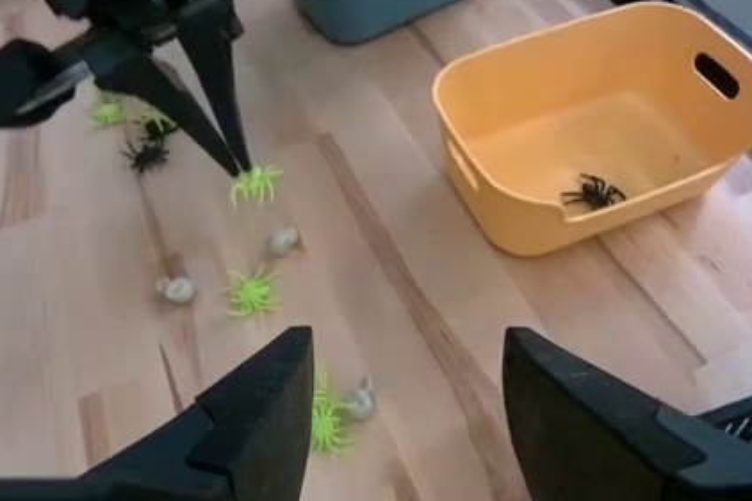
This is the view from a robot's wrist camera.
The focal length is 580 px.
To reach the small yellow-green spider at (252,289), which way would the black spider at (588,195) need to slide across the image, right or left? Left.
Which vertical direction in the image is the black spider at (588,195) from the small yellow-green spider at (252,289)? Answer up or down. Up.
